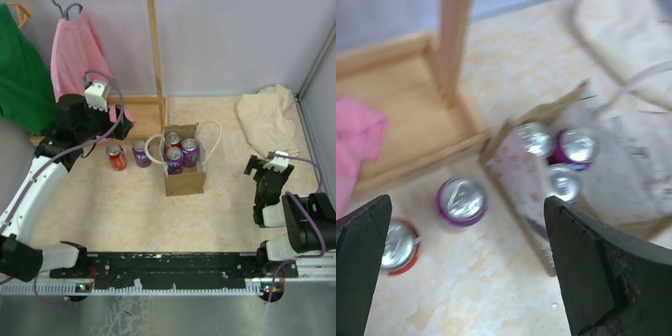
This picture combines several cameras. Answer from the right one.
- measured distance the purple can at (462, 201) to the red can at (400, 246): 8.8 centimetres
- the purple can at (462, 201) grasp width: 6.2 centimetres
